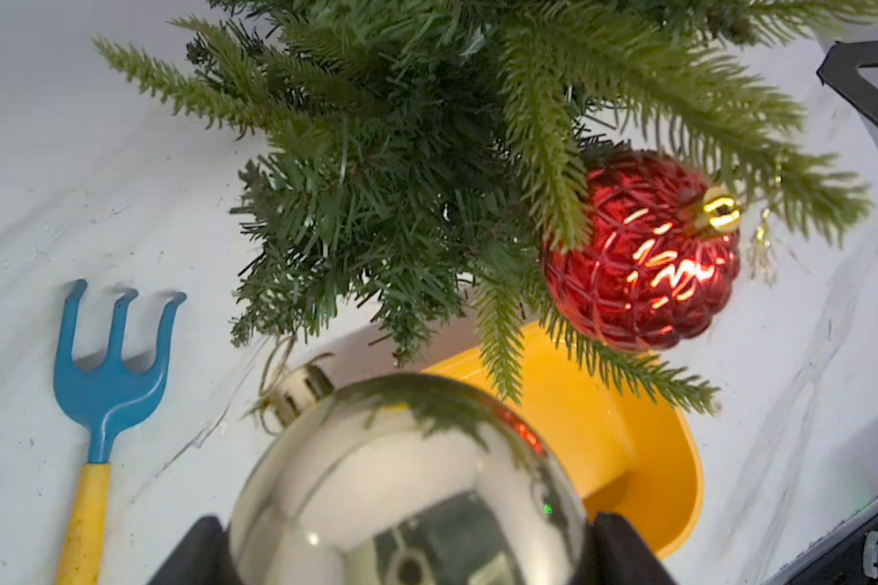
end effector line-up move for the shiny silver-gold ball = 1 millimeter to the left and 25 millimeters up
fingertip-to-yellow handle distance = 358 millimeters
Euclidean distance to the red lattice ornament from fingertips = 94 millimeters
